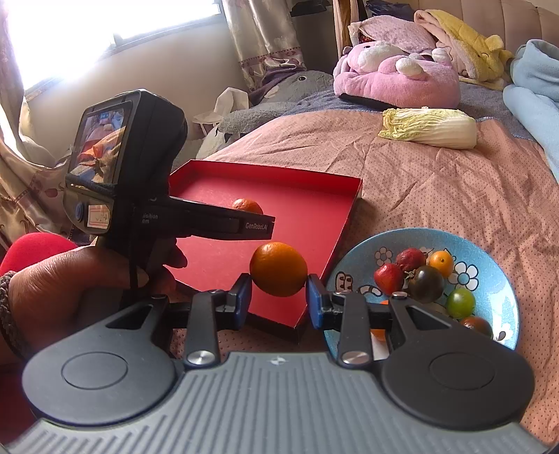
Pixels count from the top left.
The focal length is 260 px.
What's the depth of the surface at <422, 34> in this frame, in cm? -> About 87.9 centimetres from the camera.
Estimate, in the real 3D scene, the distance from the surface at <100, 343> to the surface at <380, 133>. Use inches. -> About 21.7 inches.
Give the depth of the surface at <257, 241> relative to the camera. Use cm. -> The surface at <257, 241> sits about 33.2 centimetres away.
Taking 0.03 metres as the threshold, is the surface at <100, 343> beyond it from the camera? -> Yes.
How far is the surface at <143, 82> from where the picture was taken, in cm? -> That's 108.1 centimetres.
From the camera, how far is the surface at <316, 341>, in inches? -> The camera is 8.5 inches from the surface at <316, 341>.
